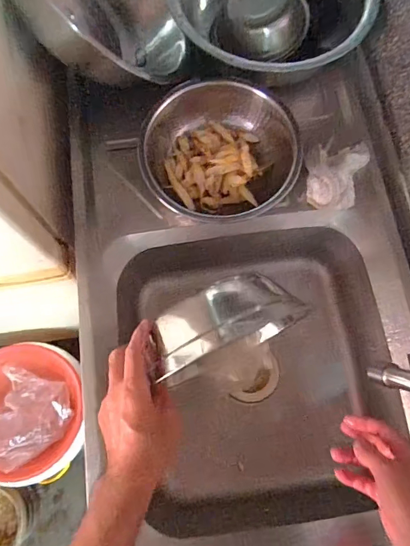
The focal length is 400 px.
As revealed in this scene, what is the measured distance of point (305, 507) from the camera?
23.95 inches

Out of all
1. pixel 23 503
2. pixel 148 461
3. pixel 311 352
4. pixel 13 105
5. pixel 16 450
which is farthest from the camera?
pixel 23 503

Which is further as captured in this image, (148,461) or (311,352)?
(311,352)

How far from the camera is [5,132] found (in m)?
0.562

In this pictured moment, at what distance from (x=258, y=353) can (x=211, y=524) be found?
26.5 centimetres

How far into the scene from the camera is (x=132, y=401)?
0.397 m

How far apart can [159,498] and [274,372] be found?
0.298 metres

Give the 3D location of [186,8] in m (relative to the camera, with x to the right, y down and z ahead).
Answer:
(-0.033, -0.457, 0.694)

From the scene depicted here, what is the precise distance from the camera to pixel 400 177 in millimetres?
673

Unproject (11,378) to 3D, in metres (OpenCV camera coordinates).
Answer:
(-0.479, 0.263, 0.994)

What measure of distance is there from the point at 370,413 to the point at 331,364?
0.102 m

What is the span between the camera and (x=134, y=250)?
0.659 meters

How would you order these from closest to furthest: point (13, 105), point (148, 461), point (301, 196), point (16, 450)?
1. point (148, 461)
2. point (13, 105)
3. point (301, 196)
4. point (16, 450)

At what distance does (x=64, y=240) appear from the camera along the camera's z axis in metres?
0.703

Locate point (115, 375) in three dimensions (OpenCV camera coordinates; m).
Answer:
(-0.094, 0.108, 0.423)

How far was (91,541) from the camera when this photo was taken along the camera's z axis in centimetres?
34.6

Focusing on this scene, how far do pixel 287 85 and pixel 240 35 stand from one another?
0.385 feet

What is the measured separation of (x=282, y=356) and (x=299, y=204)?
0.299 meters

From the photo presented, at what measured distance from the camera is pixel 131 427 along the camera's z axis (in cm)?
39.1

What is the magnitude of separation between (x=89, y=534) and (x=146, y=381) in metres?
0.139

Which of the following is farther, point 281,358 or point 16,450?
point 16,450

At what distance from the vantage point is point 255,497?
24.47 inches

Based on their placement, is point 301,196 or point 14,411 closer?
point 301,196
